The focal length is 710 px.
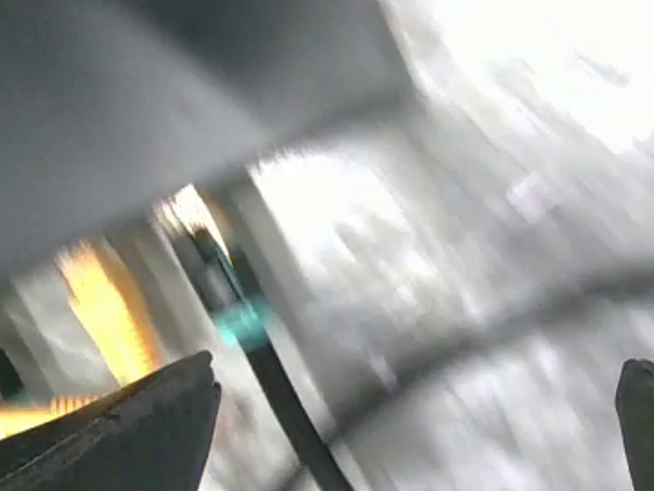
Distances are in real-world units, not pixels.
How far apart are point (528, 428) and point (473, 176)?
0.215ft

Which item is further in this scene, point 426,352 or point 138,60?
point 426,352

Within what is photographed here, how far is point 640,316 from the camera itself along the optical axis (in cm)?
16.0

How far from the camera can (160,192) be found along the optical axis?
0.157 meters

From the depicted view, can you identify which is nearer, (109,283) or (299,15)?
(299,15)

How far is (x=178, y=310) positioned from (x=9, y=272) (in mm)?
39

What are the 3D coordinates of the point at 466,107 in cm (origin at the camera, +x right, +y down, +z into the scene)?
(3.2, -3.1, 16.0)

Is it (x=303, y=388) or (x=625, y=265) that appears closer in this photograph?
(x=625, y=265)

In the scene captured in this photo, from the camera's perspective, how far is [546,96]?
155 millimetres

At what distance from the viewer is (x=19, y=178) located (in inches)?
6.45

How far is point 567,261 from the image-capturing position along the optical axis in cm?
16.2

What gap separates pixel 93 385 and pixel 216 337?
3.9 centimetres

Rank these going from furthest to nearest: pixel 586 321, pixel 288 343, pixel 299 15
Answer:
pixel 288 343 > pixel 586 321 > pixel 299 15

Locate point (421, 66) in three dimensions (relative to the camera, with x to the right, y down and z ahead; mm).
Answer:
(21, -40, 161)

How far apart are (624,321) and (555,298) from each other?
0.057 feet

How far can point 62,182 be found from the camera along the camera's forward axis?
0.162 m

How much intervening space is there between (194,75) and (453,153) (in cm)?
5.8

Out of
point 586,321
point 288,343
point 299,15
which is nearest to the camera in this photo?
point 299,15

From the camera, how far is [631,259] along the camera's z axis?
0.158m

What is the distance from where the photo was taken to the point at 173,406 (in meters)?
0.131

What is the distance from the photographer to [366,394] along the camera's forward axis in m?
0.183

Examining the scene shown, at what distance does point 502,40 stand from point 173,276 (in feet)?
0.325

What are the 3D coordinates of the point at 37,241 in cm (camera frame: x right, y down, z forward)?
(-6.2, 0.0, 16.7)
